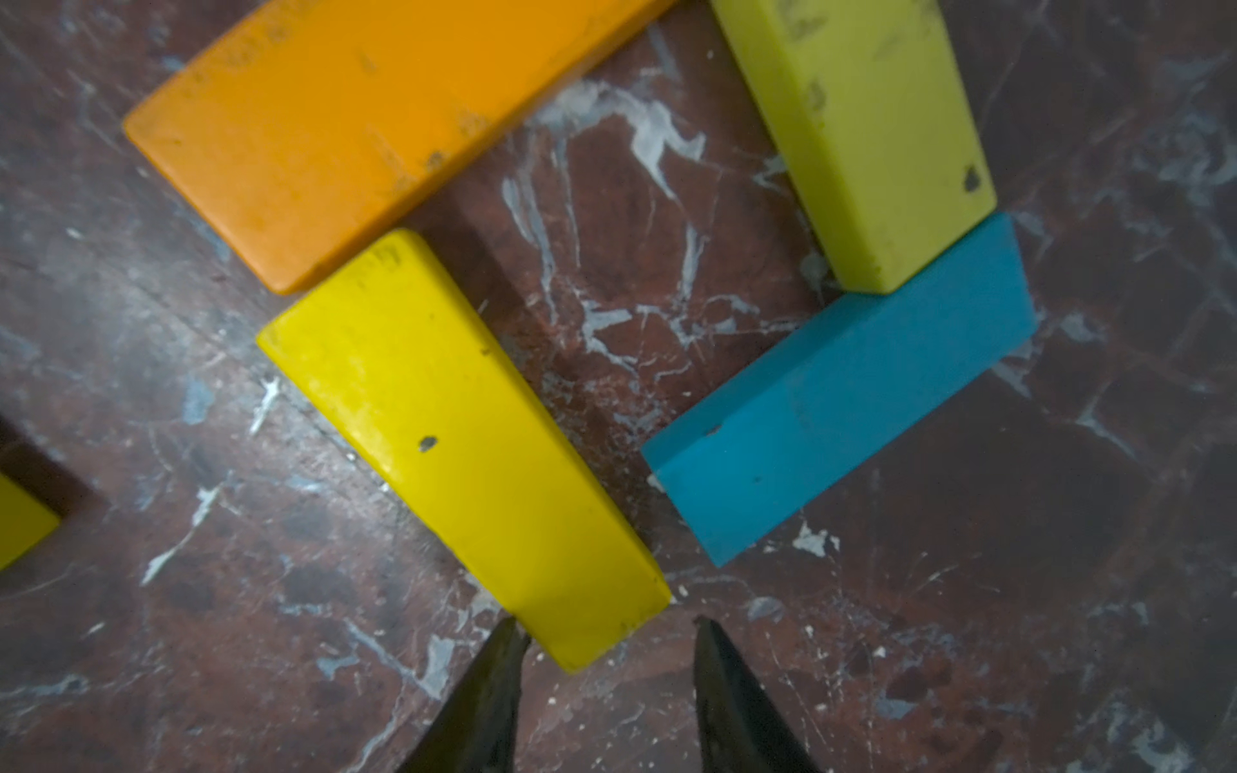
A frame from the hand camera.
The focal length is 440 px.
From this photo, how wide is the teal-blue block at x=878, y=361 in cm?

About 3.2 cm

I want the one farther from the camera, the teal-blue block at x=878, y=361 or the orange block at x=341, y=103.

The teal-blue block

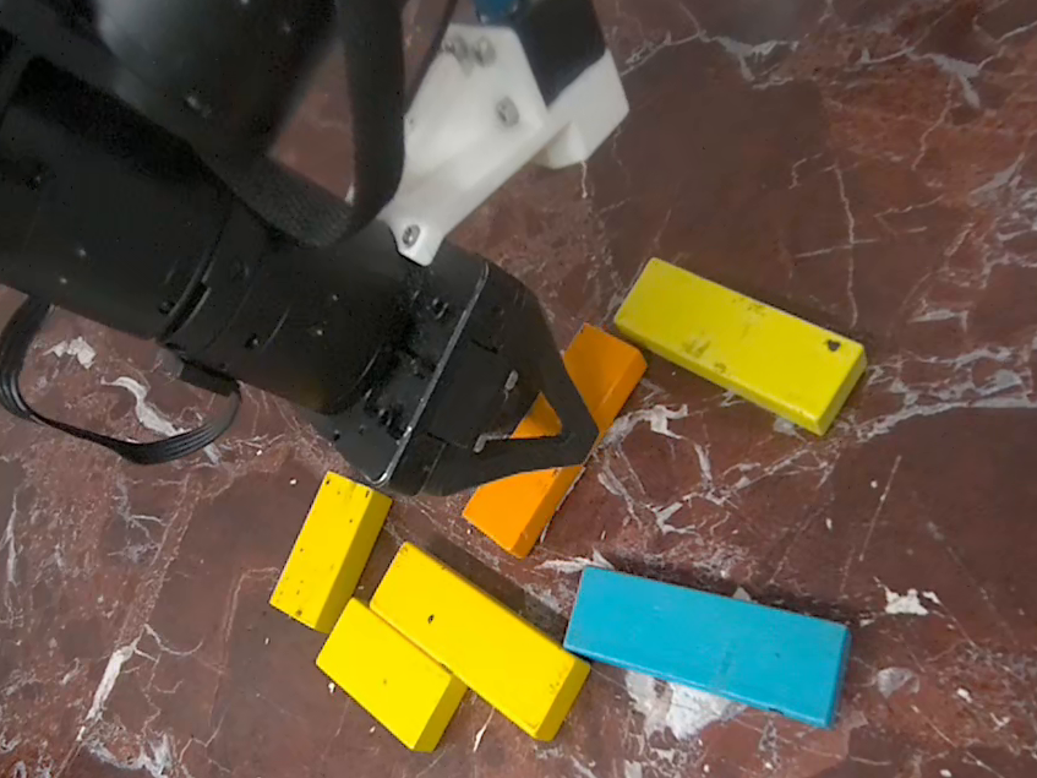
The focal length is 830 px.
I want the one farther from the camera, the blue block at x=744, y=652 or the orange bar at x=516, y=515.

The orange bar

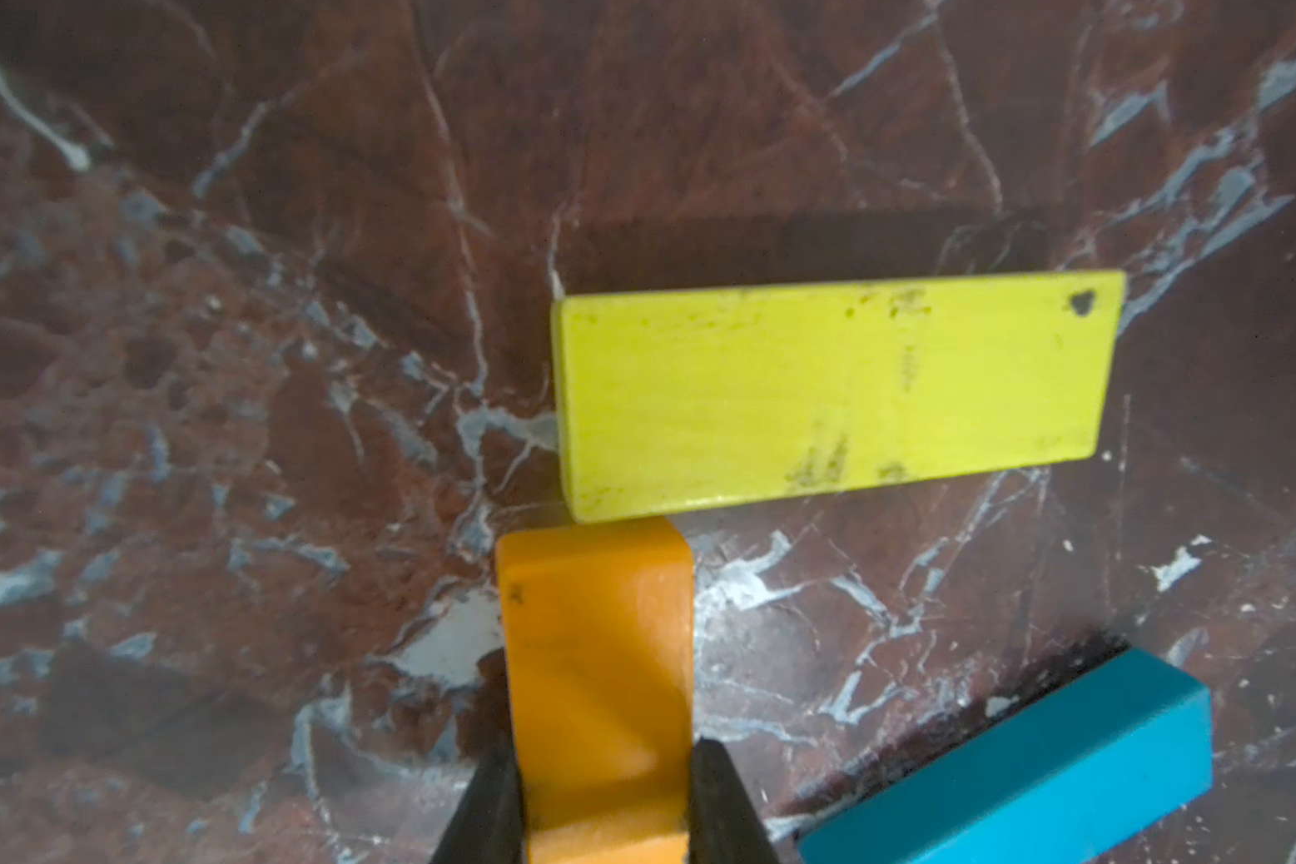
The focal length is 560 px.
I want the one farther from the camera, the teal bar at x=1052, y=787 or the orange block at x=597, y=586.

The teal bar

